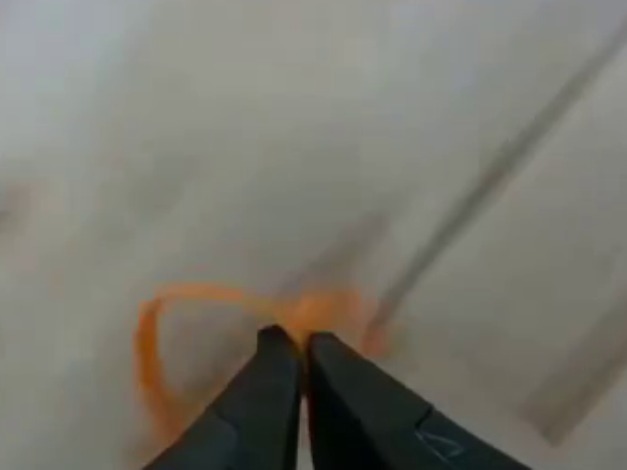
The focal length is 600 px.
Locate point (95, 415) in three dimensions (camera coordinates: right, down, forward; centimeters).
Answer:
(-5.1, 4.2, 13.3)

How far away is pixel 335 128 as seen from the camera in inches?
5.47

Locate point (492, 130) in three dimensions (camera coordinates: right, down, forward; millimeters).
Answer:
(39, -23, 138)

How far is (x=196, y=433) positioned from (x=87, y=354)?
7.9cm

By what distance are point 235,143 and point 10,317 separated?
2.68 inches

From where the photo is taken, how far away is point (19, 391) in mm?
134

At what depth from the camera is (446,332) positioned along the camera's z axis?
134 millimetres

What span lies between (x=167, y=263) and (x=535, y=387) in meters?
0.085

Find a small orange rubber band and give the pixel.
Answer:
[187, 326]

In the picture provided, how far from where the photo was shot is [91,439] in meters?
0.133

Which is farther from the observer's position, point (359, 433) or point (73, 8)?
point (73, 8)

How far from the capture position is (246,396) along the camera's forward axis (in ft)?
0.253

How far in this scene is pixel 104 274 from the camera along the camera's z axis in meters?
0.136

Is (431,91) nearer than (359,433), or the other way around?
(359,433)

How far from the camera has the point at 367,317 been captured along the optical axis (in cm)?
13.5

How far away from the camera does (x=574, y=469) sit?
131 mm

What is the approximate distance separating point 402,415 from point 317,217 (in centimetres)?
6.9
